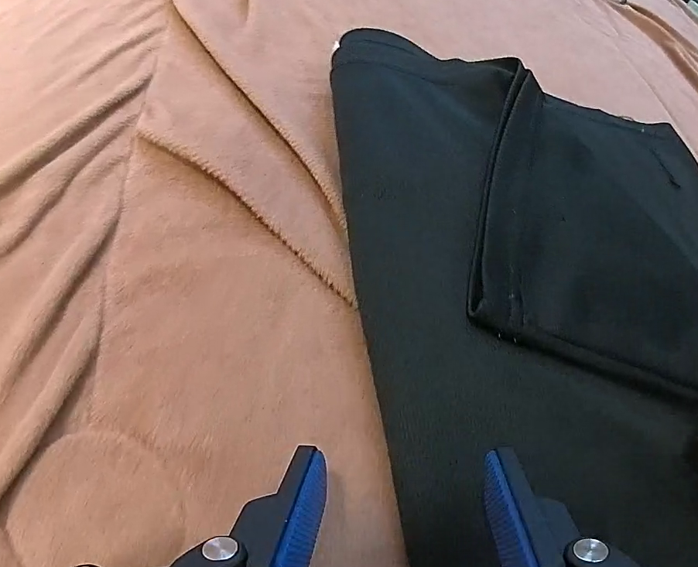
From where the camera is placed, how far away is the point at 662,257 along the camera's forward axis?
18.5 centimetres

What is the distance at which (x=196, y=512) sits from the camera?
114mm

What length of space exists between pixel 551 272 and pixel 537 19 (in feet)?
0.918

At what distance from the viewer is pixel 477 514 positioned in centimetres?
12.2

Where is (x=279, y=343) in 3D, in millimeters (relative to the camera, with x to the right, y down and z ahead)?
(-22, 18, 145)

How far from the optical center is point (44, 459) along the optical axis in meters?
0.109

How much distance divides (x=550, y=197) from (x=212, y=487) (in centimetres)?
16.9

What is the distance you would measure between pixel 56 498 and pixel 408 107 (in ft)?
0.638

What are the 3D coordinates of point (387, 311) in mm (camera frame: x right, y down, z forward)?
(12, 9, 150)

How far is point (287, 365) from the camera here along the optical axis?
0.142 meters

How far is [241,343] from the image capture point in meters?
0.142

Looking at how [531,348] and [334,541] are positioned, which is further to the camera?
[531,348]

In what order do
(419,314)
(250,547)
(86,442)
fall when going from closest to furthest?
(250,547), (86,442), (419,314)

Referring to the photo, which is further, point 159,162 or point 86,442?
point 159,162

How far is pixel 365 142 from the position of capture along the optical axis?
18.2cm

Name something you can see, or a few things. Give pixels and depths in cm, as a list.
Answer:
- black garment [521, 294]: 15.8 cm
- brown blanket [88, 186]: 15.9 cm

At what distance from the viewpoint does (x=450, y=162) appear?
0.605 ft

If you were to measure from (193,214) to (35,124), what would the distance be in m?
0.096
